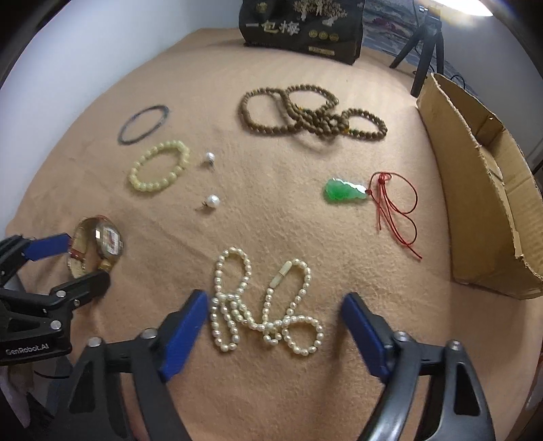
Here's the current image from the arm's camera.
Depth to pixel 377,281, please. Report lengths in metres. Number only.
Answer: 0.117
Tell me how far into the scene pixel 407,306 sits, measured from the camera. Report lengths in metres. Number only.
Answer: 0.109
Can you tell how far pixel 352,392 is from the camera (metres)? Number only.
Answer: 0.091
Depth to pixel 286,259, please. Report lengths in metres. Number only.
Answer: 0.125
What's the depth to pixel 194,93 (metres)? Number only.
Answer: 0.206
How much is the distance from pixel 194,93 to pixel 352,392 (metres)? Number only.
Answer: 0.330
For pixel 265,387 and pixel 328,199, whose distance to the camera is larger?
Answer: pixel 328,199
